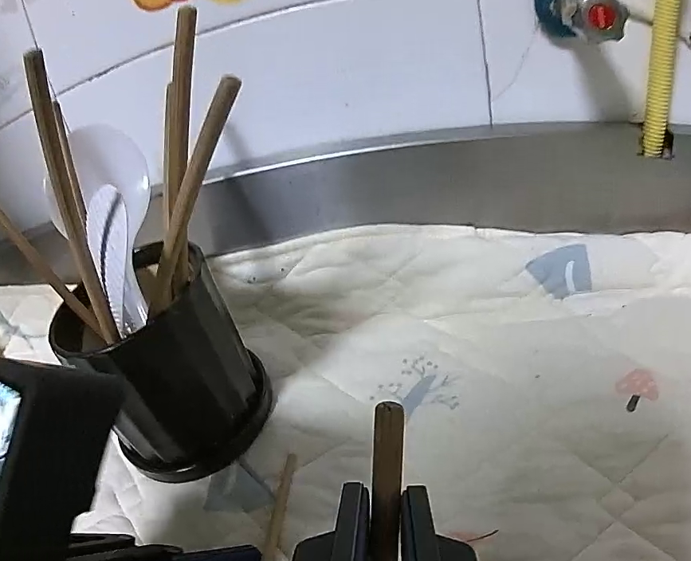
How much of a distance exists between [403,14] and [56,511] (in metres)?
0.33

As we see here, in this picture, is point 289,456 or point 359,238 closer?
point 289,456

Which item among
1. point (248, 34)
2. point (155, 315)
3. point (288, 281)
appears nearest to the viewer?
point (155, 315)

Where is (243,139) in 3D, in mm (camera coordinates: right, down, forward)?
(-78, -110, 360)

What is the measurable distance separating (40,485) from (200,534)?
0.17 metres

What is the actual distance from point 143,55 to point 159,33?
0.02 metres

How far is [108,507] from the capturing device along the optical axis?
0.878ft

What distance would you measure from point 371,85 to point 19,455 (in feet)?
1.01

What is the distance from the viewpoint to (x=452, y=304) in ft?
1.11

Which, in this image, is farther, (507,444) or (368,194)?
(368,194)

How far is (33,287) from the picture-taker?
0.42 m

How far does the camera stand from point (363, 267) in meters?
0.36

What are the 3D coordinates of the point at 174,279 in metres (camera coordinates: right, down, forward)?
(-0.085, -0.003, 0.234)

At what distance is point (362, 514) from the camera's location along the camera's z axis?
10.0 centimetres

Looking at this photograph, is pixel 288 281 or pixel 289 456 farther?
pixel 288 281

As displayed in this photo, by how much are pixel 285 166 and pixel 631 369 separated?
0.882 ft

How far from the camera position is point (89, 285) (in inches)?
7.83

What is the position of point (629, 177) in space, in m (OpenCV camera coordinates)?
(0.205, -0.084, 0.312)

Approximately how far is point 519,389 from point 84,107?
0.39m

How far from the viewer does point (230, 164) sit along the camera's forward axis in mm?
370

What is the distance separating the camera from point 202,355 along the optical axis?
0.25 metres

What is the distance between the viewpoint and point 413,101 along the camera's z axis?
33.1 cm

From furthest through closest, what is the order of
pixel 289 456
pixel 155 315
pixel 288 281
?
pixel 288 281, pixel 289 456, pixel 155 315
